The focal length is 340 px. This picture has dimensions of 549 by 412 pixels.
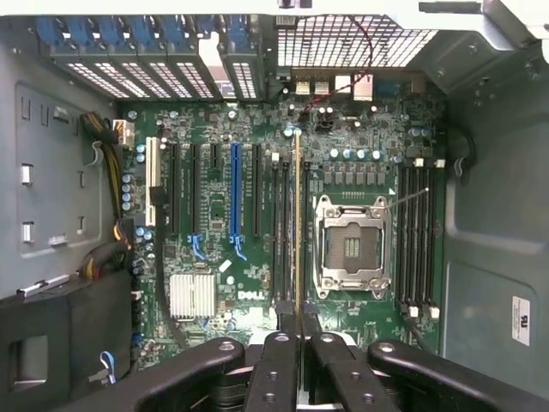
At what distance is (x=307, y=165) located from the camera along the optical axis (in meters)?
0.33

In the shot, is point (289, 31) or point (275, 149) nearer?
point (289, 31)

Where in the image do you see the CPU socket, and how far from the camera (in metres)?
(352, 245), 0.336 metres

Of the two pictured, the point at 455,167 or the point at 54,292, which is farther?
the point at 455,167

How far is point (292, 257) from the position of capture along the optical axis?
33.8 centimetres

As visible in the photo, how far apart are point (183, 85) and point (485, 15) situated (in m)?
0.22

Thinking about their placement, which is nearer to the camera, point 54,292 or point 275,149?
point 54,292

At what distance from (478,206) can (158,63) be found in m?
0.28

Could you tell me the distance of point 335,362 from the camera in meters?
0.09

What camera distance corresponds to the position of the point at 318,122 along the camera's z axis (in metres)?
0.33

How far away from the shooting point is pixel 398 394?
0.10 meters

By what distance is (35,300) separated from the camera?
0.21m

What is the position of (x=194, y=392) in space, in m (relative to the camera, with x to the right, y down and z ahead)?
(-0.021, 0.049, 0.090)

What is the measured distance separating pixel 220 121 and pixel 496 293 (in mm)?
284

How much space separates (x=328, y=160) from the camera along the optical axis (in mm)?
336

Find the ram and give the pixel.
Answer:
[298, 224]

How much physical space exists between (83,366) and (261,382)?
22.0cm

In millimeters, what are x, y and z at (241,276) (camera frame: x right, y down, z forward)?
(-32, 67, 341)

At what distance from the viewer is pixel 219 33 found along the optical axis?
22.6 cm
